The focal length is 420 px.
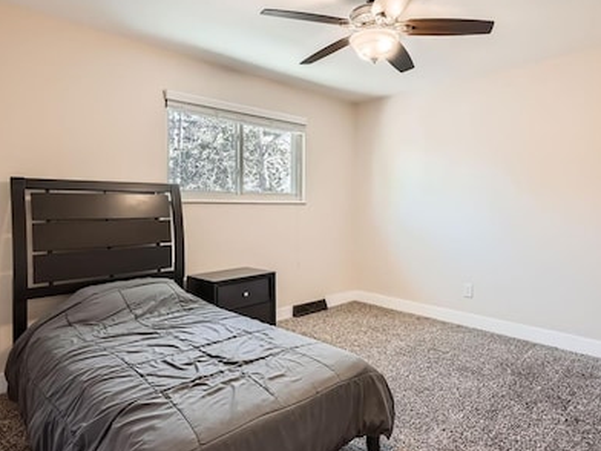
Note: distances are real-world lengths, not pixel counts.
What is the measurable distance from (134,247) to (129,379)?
1546mm

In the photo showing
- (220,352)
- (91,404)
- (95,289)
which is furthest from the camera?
(95,289)

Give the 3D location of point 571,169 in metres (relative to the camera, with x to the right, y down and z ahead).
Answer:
(2.21, -0.46, 3.26)

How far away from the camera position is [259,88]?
4100mm

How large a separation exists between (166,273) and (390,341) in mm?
1901

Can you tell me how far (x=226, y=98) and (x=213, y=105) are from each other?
16cm

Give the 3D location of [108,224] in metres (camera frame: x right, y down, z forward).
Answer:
(-1.31, -0.01, 3.08)

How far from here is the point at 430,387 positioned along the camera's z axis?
2.73 metres

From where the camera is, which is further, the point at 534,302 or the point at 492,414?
the point at 534,302

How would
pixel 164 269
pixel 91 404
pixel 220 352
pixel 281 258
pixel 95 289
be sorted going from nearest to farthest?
pixel 91 404
pixel 220 352
pixel 95 289
pixel 164 269
pixel 281 258

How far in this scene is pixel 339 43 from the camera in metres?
2.51

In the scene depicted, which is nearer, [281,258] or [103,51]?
[103,51]

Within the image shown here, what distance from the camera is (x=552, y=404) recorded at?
2435 mm

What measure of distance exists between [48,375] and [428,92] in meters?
3.89

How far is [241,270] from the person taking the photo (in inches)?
152

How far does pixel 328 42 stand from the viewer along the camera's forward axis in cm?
314

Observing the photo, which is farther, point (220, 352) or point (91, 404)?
point (220, 352)

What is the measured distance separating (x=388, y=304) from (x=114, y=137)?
320 cm

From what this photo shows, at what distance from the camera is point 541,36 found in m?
2.86

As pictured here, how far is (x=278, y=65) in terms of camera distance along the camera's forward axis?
3703mm

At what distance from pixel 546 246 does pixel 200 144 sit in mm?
3116

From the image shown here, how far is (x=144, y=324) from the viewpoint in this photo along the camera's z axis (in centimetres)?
257

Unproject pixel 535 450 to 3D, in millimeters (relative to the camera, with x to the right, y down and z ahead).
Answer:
(1142, 1082, 1998)
